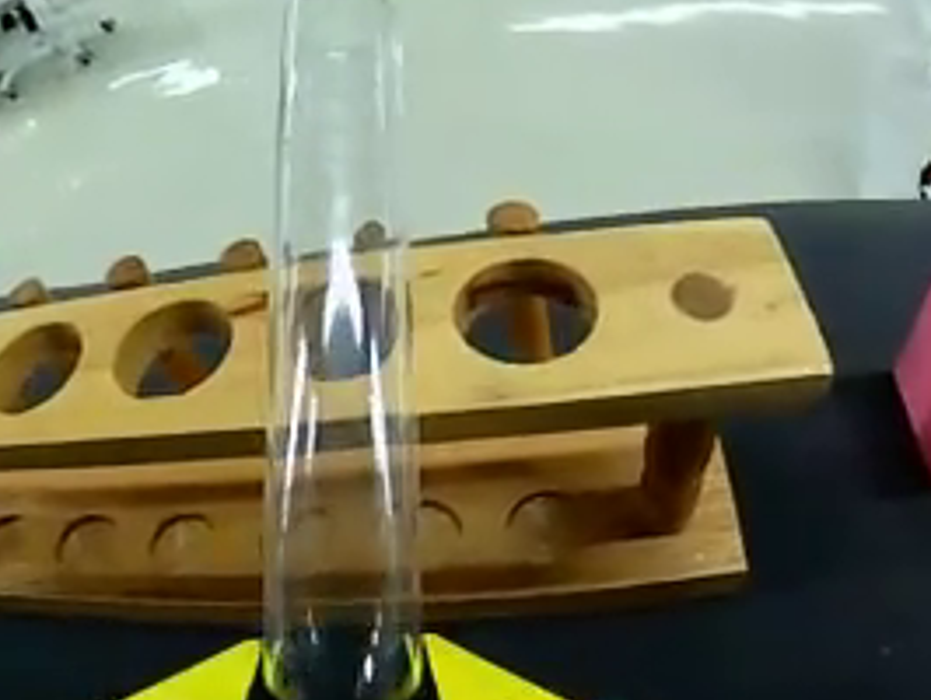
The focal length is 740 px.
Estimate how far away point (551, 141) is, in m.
1.624
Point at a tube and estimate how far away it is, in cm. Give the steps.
Position in the image: (344, 421)
Edge pixels: (267, 596), (418, 596)
Size in pixels = 418 - 267 = 151 px
True size: about 2.0 cm
Distance = focal length * true size / size in pixels = 740 * 2.0 / 151 = 9.8 cm
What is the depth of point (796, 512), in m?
0.162
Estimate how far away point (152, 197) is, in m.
1.807
